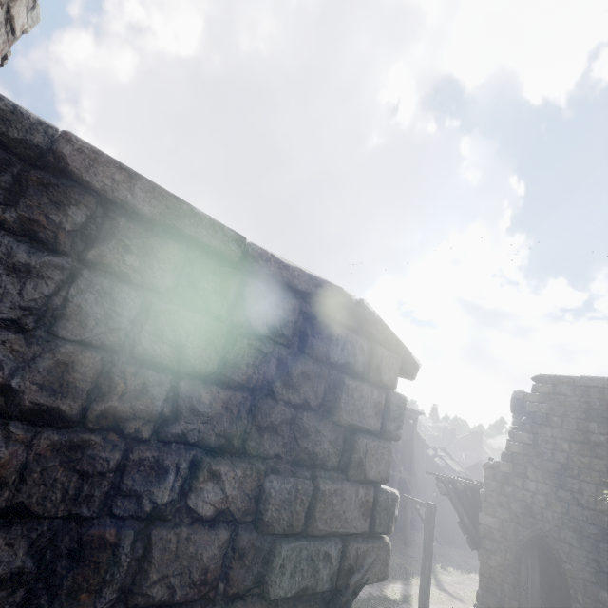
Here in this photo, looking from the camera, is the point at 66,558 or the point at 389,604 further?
the point at 389,604

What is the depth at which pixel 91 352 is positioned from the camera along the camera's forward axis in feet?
5.53

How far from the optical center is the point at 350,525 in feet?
8.41

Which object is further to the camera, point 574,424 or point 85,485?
point 574,424

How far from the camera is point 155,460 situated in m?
1.80

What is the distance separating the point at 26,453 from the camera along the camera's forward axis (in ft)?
4.84

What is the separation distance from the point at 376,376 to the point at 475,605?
592 inches

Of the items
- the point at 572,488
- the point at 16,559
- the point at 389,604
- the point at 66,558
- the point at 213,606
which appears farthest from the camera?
the point at 389,604

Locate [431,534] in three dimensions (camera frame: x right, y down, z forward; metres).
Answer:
(5.04, 9.09, 12.00)

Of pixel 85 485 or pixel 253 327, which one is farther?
pixel 253 327

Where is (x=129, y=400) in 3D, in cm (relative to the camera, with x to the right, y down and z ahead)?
(-101, 56, 176)

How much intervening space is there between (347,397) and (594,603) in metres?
13.8

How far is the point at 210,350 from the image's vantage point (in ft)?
6.86

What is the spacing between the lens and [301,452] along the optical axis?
2.42 metres

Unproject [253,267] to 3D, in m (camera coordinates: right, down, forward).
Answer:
(-0.39, -0.28, 2.34)

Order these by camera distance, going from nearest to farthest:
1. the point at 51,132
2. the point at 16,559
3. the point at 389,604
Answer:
1. the point at 16,559
2. the point at 51,132
3. the point at 389,604

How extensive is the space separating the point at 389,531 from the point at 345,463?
852 mm

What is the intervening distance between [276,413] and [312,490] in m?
0.66

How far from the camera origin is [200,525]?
1.91 m

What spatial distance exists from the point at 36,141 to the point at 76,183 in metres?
0.25

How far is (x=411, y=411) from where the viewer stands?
27766 mm

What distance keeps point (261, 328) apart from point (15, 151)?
67.8 inches

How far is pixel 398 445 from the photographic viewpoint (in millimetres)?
26281
